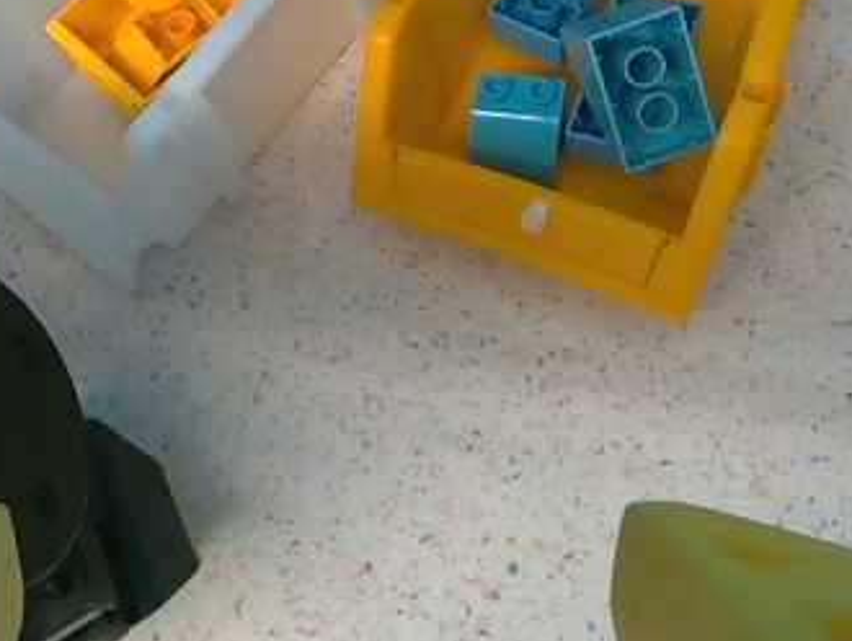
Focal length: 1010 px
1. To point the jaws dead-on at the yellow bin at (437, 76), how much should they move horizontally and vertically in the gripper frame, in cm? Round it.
Move 5 cm right and 6 cm down.
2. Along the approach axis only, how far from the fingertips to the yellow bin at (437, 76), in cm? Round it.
28 cm in the pointing direction.
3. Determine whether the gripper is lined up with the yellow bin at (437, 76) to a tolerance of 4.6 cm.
No.
